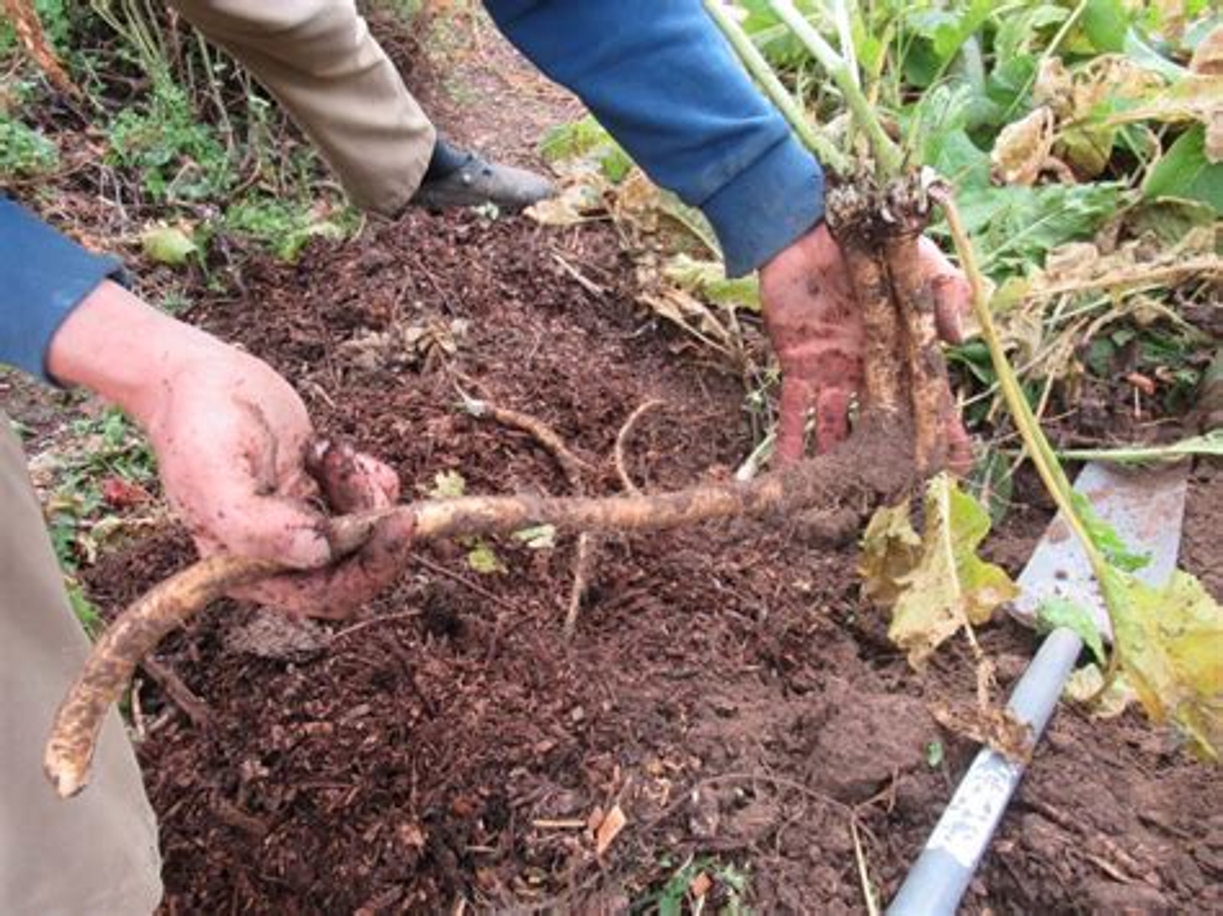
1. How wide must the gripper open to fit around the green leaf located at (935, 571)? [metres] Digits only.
0.085
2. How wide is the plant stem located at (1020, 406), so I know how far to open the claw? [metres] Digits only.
0.009
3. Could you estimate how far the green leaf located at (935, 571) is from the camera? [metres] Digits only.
1.021
